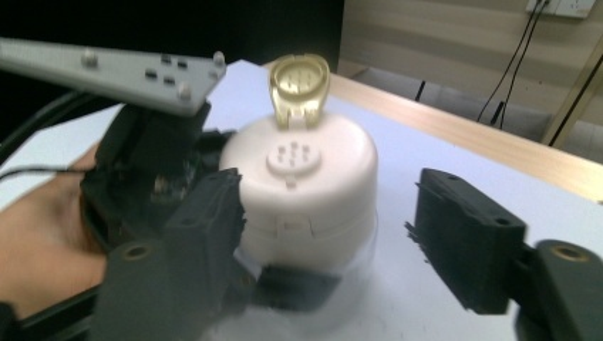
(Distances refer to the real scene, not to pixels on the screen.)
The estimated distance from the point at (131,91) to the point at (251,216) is 6.7 cm.
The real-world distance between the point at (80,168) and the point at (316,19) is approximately 130.8 cm.
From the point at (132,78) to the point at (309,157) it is 7.7 cm.
